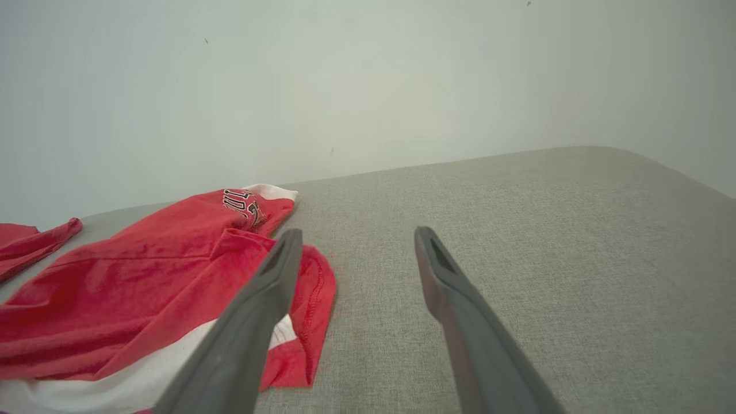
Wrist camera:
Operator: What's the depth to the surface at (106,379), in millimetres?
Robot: 170
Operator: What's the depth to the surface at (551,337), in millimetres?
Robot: 175
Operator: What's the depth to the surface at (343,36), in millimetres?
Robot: 505
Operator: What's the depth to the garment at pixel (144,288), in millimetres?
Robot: 223
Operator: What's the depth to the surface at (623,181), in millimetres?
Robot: 313
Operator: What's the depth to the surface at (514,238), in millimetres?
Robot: 252
